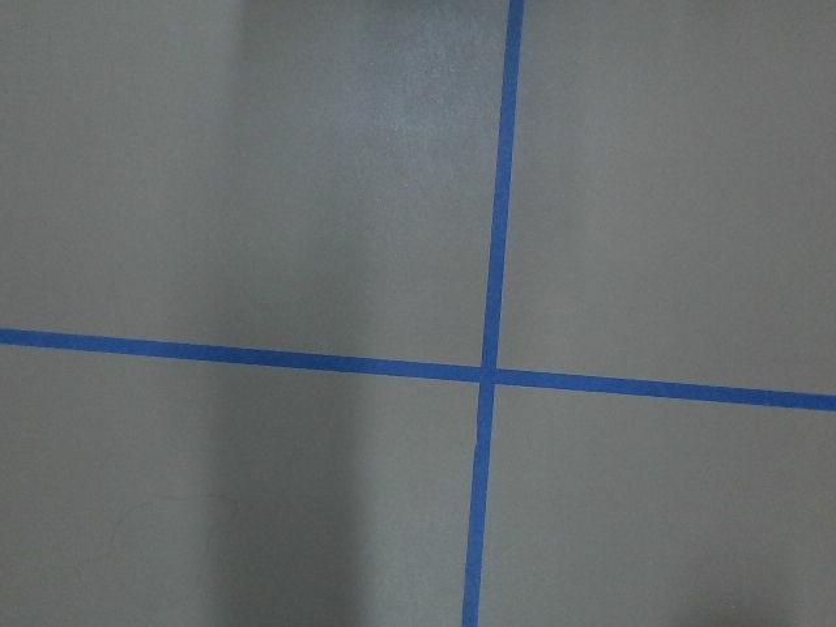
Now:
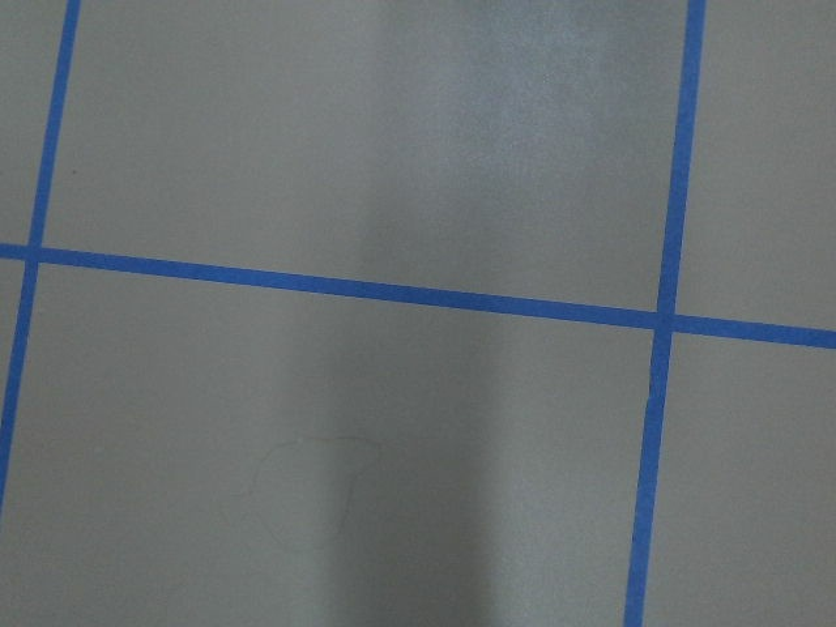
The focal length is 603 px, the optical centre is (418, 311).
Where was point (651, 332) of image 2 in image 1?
[477, 385]
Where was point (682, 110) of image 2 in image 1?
[498, 192]
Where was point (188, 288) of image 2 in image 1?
[43, 357]
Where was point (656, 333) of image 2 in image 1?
[481, 386]
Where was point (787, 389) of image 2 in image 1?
[589, 430]
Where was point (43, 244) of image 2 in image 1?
out of view
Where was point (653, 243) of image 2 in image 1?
[477, 307]
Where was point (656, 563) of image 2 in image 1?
[487, 590]
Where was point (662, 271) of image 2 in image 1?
[485, 331]
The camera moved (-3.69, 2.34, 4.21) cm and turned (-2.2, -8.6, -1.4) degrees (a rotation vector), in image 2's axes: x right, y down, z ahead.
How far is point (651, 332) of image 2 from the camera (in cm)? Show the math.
Same point in image 1: (477, 385)
Lens distortion: small
Corrected for the turn = (477, 385) rotated by (2.2, 8.6, 1.4) degrees = (568, 366)
Shift in x = 568 - 651 = -83 px
Pixels from centre = 568 - 418 = 150 px
Depth = (focal length * move right - pixels from centre * move ahead) / shift = (603 * (-3.69) - 150 * 4.21) / (-83) = (-2225.07 - 631.5) / (-83) = -2856.57 / (-83) = 34.4 cm
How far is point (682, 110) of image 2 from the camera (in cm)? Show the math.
Same point in image 1: (498, 192)
Lens distortion: small
Corrected for the turn = (498, 192) rotated by (2.2, 8.6, 1.4) degrees = (597, 167)
Shift in x = 597 - 682 = -85 px
Pixels from centre = 597 - 418 = 179 px
Depth = (focal length * move right - pixels from centre * move ahead) / shift = (603 * (-3.69) - 179 * 4.21) / (-85) = (-2225.07 - 753.59) / (-85) = -2978.66 / (-85) = 35.0 cm
